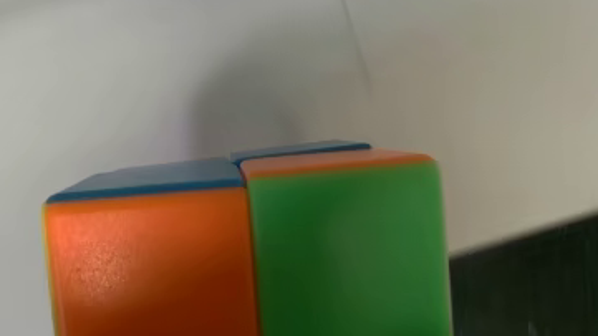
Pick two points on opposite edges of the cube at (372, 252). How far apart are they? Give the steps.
Actual size ≈ 2.7 cm
Opposite edges: (256, 265), (444, 245)
Size in the image = sqrt((444 - 256)^2 + (265 - 245)^2) = 189 px
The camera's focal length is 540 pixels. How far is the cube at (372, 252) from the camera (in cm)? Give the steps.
Distance from the camera = focal length * actual size / size in the image = 540 * 2.7 / 189 = 7.7 cm
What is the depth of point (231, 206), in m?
0.08
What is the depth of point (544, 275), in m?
0.23
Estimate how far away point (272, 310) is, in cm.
7.7
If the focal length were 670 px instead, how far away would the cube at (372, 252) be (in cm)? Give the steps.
Distance from the camera = focal length * actual size / size in the image = 670 * 2.7 / 189 = 9.6 cm
